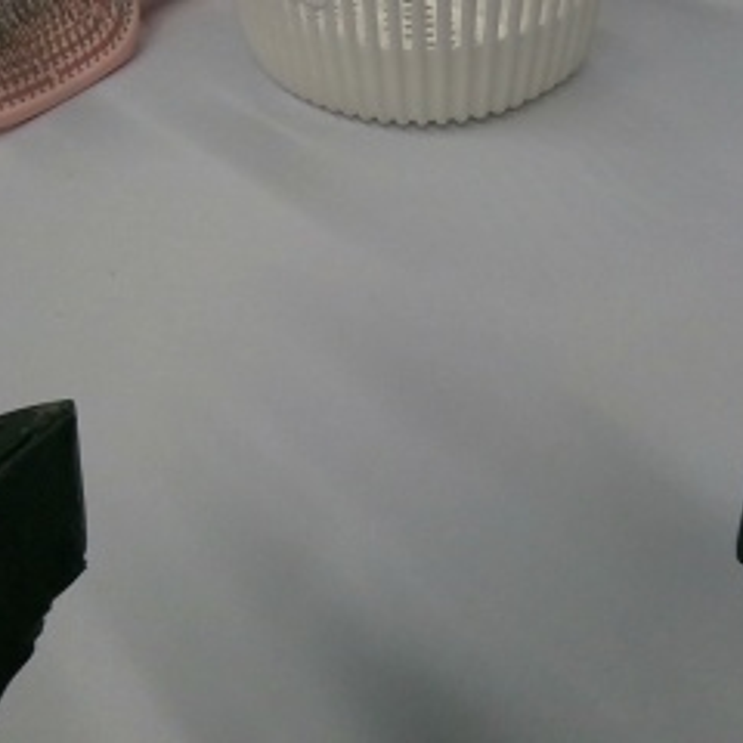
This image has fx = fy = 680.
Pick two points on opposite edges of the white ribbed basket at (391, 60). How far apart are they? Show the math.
Actual span ≈ 12.0 cm
Edges: (261, 61), (580, 61)
Span in pixels = 580 − 261 = 319 px
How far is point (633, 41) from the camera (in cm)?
26.4
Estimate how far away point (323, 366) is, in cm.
18.7
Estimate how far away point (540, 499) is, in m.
0.156
